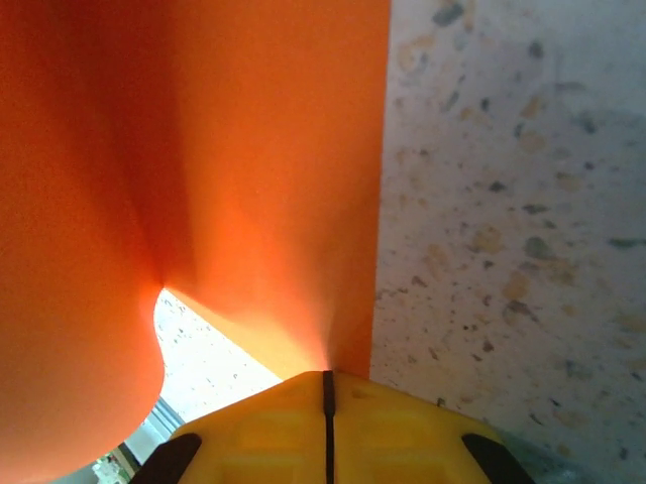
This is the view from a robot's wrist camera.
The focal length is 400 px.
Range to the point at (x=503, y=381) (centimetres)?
6 cm.
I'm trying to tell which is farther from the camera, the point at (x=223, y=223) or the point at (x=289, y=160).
The point at (x=223, y=223).
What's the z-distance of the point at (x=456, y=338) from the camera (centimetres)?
6 cm.
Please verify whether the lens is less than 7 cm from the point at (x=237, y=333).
No.
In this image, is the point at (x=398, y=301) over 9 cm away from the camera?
No.
